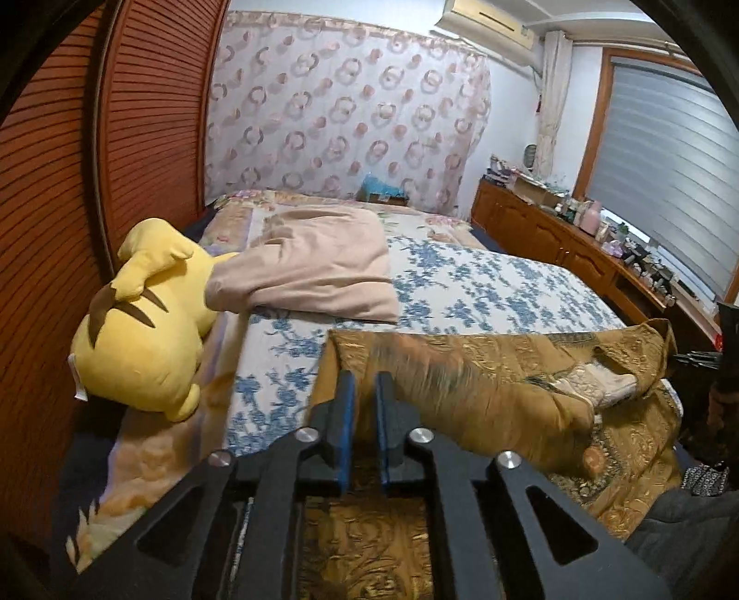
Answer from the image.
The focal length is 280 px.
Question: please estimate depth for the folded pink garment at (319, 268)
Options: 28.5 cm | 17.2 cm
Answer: 28.5 cm

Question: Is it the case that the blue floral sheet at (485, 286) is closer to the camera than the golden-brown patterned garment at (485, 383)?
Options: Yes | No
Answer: No

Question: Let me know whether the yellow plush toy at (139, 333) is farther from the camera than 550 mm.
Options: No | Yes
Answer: No

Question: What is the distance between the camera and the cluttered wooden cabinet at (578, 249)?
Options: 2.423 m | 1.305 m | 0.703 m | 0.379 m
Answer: 1.305 m

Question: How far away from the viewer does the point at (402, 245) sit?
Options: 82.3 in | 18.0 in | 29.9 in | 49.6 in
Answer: 18.0 in

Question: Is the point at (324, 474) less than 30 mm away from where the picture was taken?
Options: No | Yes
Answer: No

